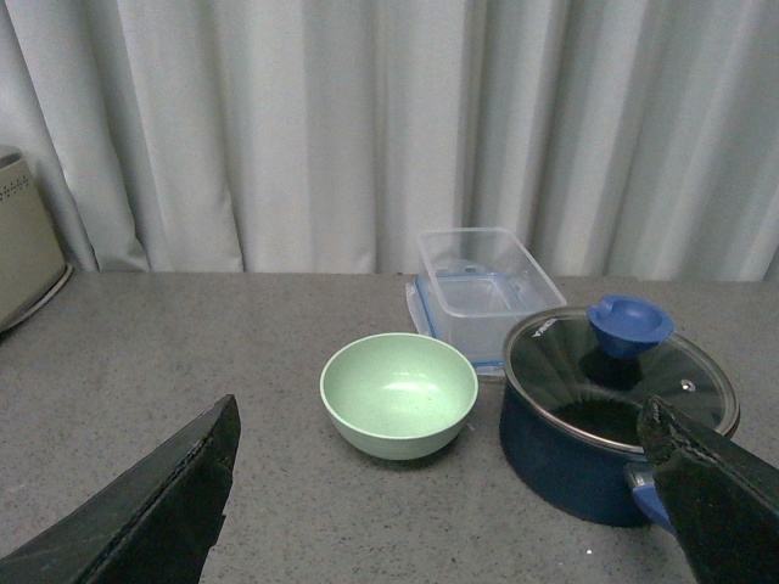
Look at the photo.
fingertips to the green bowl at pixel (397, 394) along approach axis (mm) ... 285
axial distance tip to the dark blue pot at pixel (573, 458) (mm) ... 162
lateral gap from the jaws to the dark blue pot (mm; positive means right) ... 121
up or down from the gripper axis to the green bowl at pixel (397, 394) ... down
